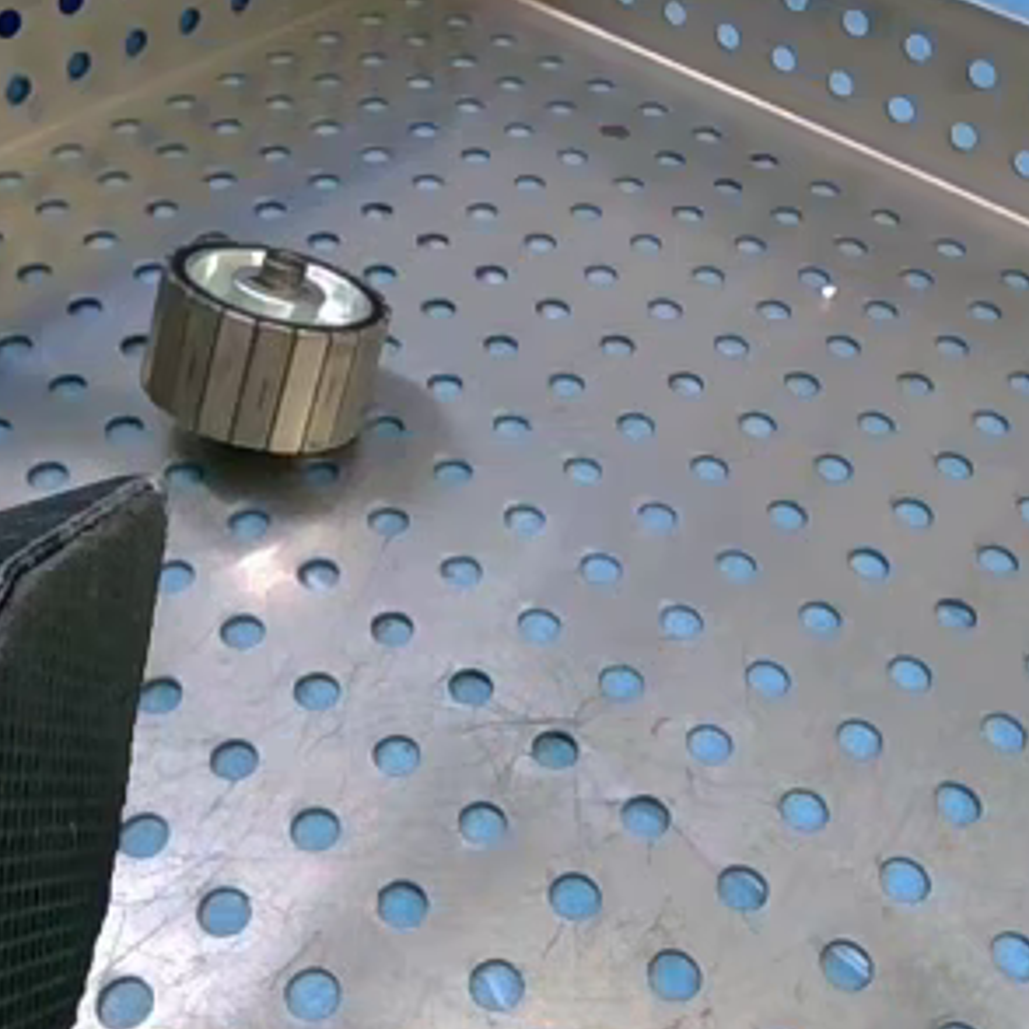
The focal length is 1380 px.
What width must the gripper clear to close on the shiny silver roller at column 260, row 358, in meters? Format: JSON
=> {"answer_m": 0.034}
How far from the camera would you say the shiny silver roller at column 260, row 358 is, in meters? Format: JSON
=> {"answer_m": 0.203}
